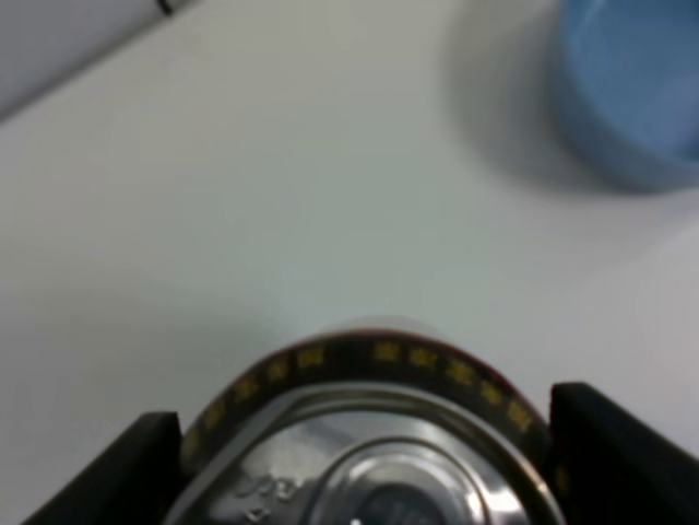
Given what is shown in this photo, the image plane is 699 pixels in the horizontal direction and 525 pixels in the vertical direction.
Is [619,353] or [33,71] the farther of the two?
[33,71]

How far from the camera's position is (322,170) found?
0.987 ft

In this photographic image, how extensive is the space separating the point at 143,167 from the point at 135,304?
0.06 meters

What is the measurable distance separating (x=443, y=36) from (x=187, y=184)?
135mm

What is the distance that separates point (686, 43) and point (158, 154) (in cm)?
23.9

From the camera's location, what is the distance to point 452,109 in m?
0.30

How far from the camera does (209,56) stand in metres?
0.32

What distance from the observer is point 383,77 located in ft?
1.00

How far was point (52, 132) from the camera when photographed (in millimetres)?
319

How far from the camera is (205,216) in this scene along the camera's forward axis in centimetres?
30.4

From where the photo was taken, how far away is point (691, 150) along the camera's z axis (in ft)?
0.94

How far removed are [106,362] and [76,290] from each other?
3.6cm

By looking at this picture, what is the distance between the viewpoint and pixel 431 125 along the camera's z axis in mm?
298

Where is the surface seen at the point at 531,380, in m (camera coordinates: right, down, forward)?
(0.076, 0.051, 0.277)

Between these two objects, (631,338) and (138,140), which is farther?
(138,140)

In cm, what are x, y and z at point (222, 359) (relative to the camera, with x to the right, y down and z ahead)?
(-5.5, 4.5, 29.3)

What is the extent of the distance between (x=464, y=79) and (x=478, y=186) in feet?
0.16

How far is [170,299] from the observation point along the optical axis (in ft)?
0.98

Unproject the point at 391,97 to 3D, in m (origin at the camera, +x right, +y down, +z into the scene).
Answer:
(0.020, -0.073, 0.302)

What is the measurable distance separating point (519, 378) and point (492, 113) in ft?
0.38

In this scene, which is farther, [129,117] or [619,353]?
[129,117]
